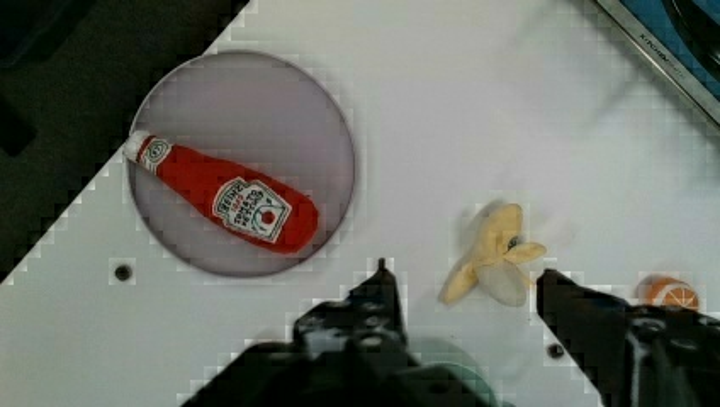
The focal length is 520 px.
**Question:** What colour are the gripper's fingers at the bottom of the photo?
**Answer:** The gripper's fingers are black.

**Question:** Length of the straight line joining the spot at pixel 175,133 and the banana at 491,255, in centimetres? Round it.
**Answer:** about 37 centimetres

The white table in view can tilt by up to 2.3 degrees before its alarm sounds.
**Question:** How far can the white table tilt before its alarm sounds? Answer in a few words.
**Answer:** Up to 2.3 degrees

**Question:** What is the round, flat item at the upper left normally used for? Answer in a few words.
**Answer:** Serving or holding food

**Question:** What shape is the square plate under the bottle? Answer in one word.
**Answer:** Round

